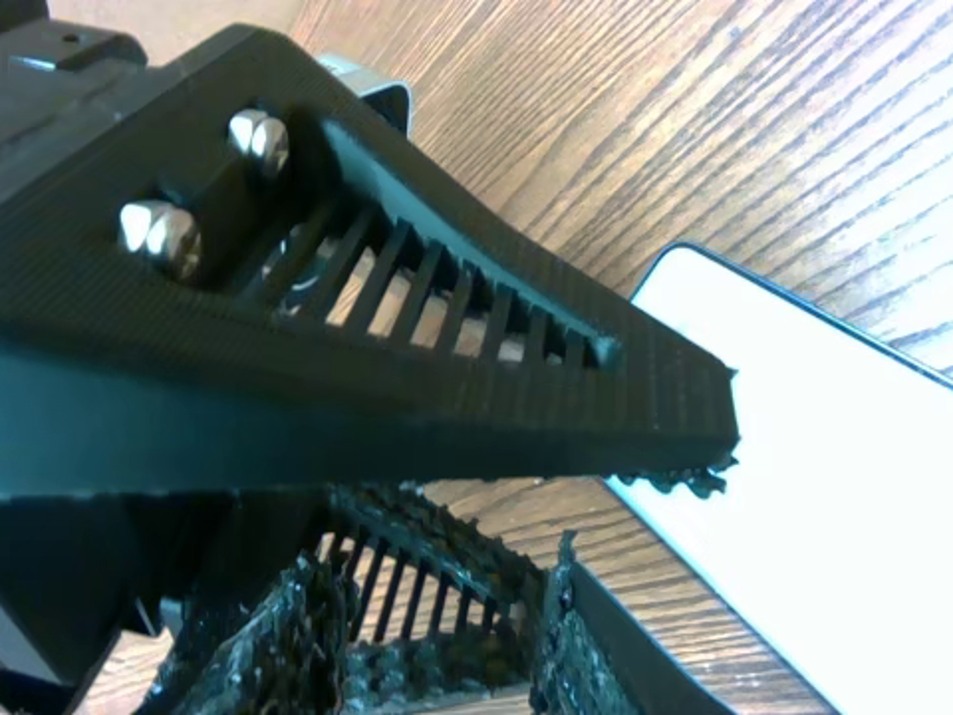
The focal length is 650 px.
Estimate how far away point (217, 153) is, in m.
0.070
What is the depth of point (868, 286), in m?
0.165
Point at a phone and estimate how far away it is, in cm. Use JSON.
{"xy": [888, 545], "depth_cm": 15.5}
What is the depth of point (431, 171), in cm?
8.4
